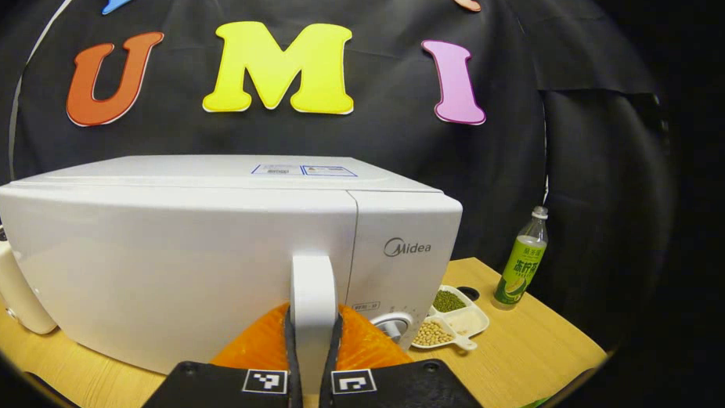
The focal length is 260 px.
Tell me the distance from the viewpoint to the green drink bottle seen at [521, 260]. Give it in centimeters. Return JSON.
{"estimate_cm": 32.3}
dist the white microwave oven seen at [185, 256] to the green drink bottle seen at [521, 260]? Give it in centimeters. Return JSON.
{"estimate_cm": 41.1}
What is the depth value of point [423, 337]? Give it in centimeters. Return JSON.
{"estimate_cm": 28.6}
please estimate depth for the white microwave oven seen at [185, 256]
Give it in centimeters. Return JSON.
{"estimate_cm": 10.2}
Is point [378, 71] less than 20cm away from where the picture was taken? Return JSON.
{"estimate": false}
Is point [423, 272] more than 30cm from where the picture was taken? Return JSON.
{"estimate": false}
